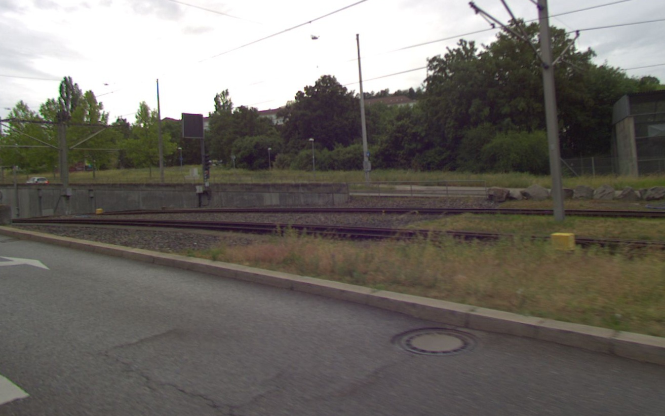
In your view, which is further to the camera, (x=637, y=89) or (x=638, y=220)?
(x=637, y=89)

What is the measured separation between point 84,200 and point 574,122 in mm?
49711

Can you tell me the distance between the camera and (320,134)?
64508 millimetres

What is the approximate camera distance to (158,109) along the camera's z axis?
5614cm

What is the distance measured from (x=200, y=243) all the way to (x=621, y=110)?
41609 millimetres

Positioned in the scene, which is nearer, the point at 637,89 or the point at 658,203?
the point at 658,203

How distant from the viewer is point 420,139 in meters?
51.5

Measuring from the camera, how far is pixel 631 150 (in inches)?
1556

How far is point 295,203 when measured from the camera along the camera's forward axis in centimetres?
3071

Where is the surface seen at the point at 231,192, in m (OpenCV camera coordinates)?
(-6.87, -1.02, 34.29)

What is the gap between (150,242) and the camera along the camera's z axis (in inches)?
472

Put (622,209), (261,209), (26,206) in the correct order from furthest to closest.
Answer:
(26,206) > (261,209) > (622,209)

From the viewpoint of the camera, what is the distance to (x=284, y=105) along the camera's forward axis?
6853cm

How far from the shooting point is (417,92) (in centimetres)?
5504

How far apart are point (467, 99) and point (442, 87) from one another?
15.5ft

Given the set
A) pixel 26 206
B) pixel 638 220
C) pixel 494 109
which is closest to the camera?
pixel 638 220

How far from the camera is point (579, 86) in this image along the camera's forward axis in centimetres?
4883

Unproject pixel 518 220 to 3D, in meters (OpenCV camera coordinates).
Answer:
(5.65, 0.34, 15.47)

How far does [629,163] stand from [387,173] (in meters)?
20.2

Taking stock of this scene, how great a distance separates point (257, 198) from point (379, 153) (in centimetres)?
2483

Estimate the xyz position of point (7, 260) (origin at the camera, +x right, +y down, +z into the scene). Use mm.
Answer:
(-5890, 914, 9230)

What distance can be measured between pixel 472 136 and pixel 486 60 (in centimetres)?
831
